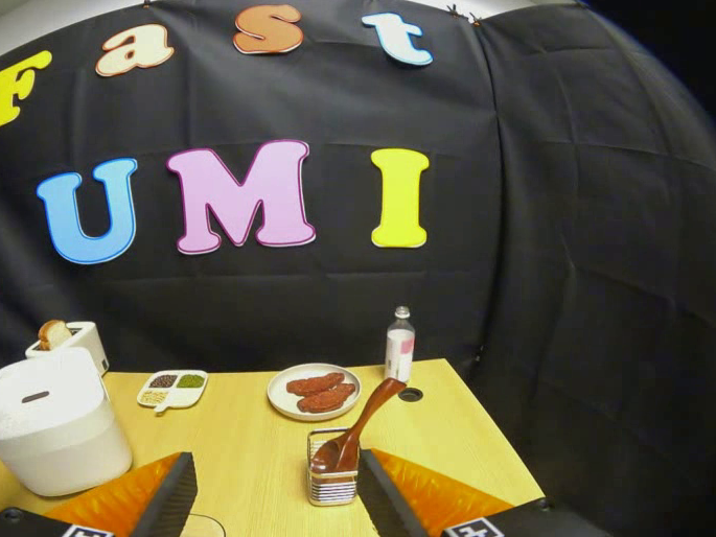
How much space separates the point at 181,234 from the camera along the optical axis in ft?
2.46

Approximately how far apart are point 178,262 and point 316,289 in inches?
14.51

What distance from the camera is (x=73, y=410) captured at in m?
0.29

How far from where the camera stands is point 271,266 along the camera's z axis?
0.82 m

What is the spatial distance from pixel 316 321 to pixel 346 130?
1.902ft

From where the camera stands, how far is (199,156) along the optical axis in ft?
2.36

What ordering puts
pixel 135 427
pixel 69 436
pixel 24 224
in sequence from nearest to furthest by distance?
pixel 69 436 < pixel 135 427 < pixel 24 224

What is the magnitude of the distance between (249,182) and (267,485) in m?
0.73

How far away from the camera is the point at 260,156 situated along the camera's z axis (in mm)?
759

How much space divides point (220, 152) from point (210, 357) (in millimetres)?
632

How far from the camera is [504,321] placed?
3.155ft

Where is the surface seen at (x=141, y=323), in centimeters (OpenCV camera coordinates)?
(-58.7, 16.1, 76.6)

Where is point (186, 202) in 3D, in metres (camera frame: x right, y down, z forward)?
(-0.411, -0.200, 0.739)

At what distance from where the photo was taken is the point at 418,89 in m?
0.83

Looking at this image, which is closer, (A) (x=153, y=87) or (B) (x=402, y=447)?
(B) (x=402, y=447)

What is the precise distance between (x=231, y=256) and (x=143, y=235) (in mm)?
244

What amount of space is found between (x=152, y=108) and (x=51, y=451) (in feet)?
2.90

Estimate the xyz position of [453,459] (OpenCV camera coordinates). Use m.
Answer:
(0.182, 0.343, 0.460)

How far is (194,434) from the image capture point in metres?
0.50

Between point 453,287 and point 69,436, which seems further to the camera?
point 453,287

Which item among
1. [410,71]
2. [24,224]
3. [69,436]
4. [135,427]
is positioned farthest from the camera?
[410,71]

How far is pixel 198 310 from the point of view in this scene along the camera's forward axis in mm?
800

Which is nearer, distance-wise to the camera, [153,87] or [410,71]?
[153,87]
